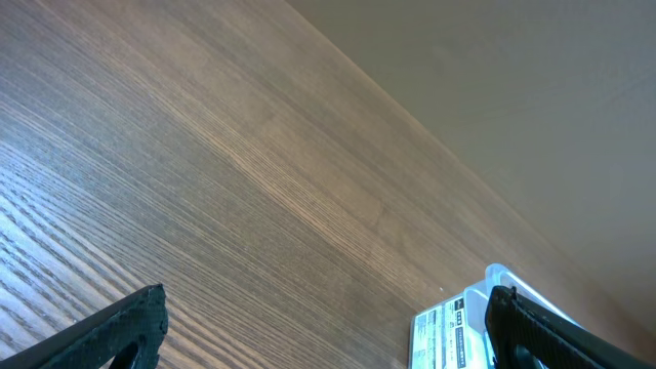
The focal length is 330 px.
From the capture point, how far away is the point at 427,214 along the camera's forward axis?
44.4 centimetres

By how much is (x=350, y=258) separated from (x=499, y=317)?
0.746 ft

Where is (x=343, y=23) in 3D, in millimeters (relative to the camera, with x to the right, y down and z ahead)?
(26, -271, 553)

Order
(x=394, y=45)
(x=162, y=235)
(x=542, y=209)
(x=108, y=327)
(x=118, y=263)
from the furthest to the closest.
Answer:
(x=542, y=209) → (x=394, y=45) → (x=162, y=235) → (x=118, y=263) → (x=108, y=327)

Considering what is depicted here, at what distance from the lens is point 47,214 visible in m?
0.187

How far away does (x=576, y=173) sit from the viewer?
1.902ft

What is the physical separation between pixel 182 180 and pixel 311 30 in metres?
0.406

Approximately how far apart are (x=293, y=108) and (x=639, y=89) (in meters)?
0.500

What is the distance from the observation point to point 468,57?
52.5cm

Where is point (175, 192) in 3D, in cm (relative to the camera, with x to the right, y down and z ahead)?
(-11.2, 0.5, 24.3)

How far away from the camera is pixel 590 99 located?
0.505m

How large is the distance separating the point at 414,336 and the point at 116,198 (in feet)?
0.862

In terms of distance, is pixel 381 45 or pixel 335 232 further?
pixel 381 45

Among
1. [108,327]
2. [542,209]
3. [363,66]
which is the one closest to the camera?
[108,327]

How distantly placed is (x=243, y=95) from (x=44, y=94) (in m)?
0.168

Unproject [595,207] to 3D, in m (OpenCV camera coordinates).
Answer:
(0.491, 0.041, 0.606)

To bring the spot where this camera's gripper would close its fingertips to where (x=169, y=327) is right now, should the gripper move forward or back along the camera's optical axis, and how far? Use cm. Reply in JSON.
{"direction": "forward", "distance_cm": 9.7}

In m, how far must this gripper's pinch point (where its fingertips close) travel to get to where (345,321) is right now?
0.190

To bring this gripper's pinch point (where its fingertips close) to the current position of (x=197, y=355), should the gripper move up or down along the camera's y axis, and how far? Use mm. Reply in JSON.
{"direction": "down", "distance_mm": 66}

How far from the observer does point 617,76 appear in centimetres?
47.6

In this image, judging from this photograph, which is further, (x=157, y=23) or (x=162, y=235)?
(x=157, y=23)

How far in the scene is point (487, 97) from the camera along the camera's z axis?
21.76 inches

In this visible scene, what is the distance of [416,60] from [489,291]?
42.2cm

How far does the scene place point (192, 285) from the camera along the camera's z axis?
21.3 centimetres

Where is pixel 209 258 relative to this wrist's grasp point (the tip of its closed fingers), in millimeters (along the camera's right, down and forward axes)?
(-81, 17, 134)

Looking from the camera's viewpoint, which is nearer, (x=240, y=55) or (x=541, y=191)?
(x=240, y=55)

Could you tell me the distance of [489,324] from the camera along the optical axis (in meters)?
0.095
